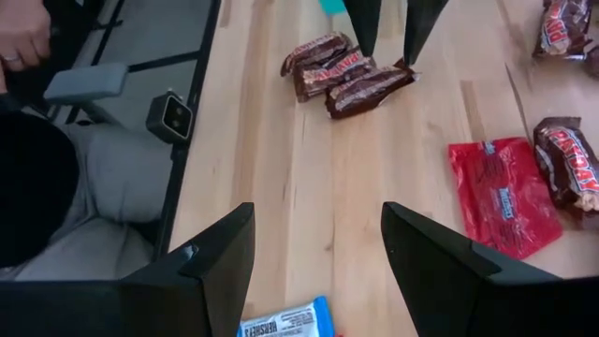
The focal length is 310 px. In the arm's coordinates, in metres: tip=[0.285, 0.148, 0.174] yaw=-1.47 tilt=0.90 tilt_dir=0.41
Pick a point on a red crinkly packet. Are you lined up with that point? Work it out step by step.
Red crinkly packet: at (508, 211)
Going straight down, the gripper lands at: (388, 280)
Gap right in the image ~ 0.100 m
Gap up in the image ~ 0.047 m
Image right, in the arm's axes = (cos(yaw), sin(yaw)) = (cos(-1.47), sin(-1.47)) = (0.101, -0.995)
Image up, in the arm's axes = (-sin(yaw), cos(yaw)) = (0.995, 0.101)
Move = gap right * image right + gap up * image up = 0.100 * (0.101, -0.995) + 0.047 * (0.995, 0.101) = (0.057, -0.095) m
Goal = tip + move = (0.285, 0.148) + (0.057, -0.095) = (0.342, 0.053) m
Distance to move = sqrt(0.057**2 + (-0.095)**2) = 0.111 m
Lined up (within 0.02 m)? 0.111 >= 0.02, so no
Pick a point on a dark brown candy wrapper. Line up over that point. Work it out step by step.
Dark brown candy wrapper: at (323, 48)
Going straight down, the gripper lands at: (388, 280)
Gap right in the image ~ -0.037 m
Gap up in the image ~ 0.253 m
Image right, in the arm's axes = (cos(yaw), sin(yaw)) = (cos(-1.47), sin(-1.47)) = (0.101, -0.995)
Image up, in the arm's axes = (-sin(yaw), cos(yaw)) = (0.995, 0.101)
Move = gap right * image right + gap up * image up = -0.037 * (0.101, -0.995) + 0.253 * (0.995, 0.101) = (0.248, 0.062) m
Goal = tip + move = (0.285, 0.148) + (0.248, 0.062) = (0.533, 0.210) m
Distance to move = sqrt(0.248**2 + 0.062**2) = 0.256 m
Lined up before moving (within 0.02 m)? 0.256 >= 0.02, so no
